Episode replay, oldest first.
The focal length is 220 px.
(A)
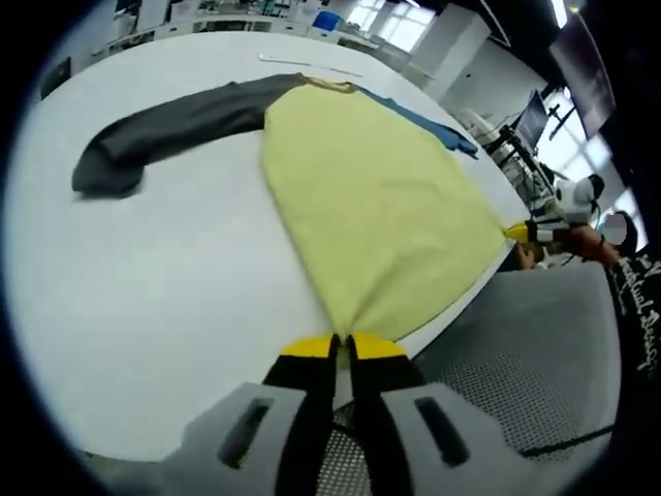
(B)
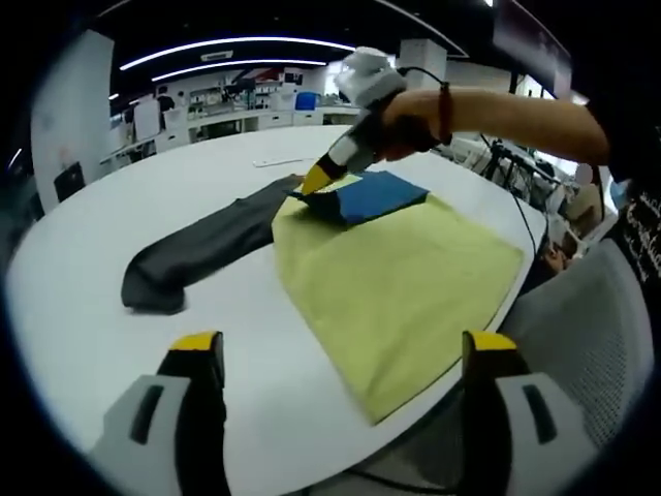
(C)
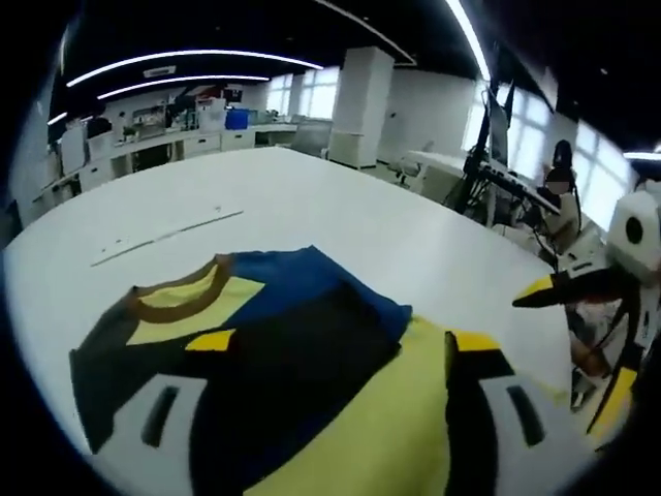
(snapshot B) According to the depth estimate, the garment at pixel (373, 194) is 40.4 cm from the camera.
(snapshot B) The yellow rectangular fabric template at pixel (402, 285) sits 23.6 cm from the camera.
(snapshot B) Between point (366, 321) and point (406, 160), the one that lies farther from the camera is point (406, 160).
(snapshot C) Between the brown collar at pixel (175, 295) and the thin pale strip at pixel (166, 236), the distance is 14.5 cm.
